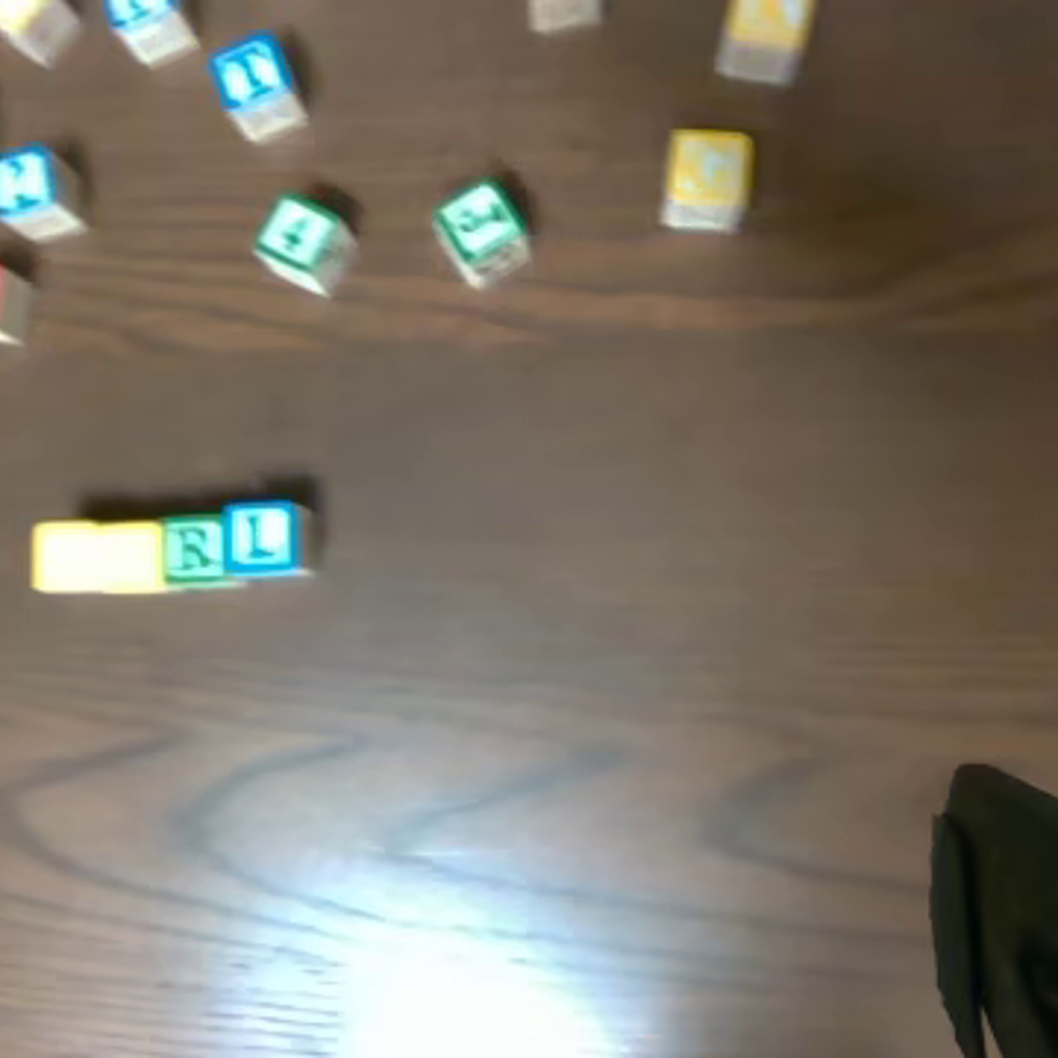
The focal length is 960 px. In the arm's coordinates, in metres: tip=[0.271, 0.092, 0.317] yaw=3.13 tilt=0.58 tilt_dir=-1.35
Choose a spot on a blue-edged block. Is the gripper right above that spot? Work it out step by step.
Blue-edged block: at (265, 527)
Going straight down, the gripper lands at: (539, 708)
Offset right in the image ≈ -0.115 m
Offset up in the image ≈ 0.077 m
Image right, in the arm's axes = (cos(yaw), sin(yaw)) = (cos(3.13), sin(3.13)) = (-1.000, 0.012)
Image up, in the arm's axes = (-sin(yaw), cos(yaw)) = (-0.012, -1.000)
Move = offset right * image right + offset up * image up = -0.115 * (-1.000, 0.012) + 0.077 * (-0.012, -1.000) = (0.114, -0.078) m
Target = tip + move = (0.271, 0.092) + (0.114, -0.078) = (0.385, 0.014) m
Length of the move = sqrt(0.114^2 + (-0.078)^2) = 0.138 m
Lined up (within 0.02 m)? 0.138 >= 0.02, so no
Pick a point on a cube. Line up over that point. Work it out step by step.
Cube: at (251, 72)
Going straight down, the gripper lands at: (539, 708)
Offset right in the image ≈ -0.125 m
Offset up in the image ≈ 0.284 m
Image right, in the arm's axes = (cos(yaw), sin(yaw)) = (cos(3.13), sin(3.13)) = (-1.000, 0.012)
Image up, in the arm's axes = (-sin(yaw), cos(yaw)) = (-0.012, -1.000)
Move = offset right * image right + offset up * image up = -0.125 * (-1.000, 0.012) + 0.284 * (-0.012, -1.000) = (0.122, -0.285) m
Target = tip + move = (0.271, 0.092) + (0.122, -0.285) = (0.393, -0.193) m
Length of the move = sqrt(0.122^2 + (-0.285)^2) = 0.310 m
Lined up before the move (within 0.02 m)? 0.310 >= 0.02, so no
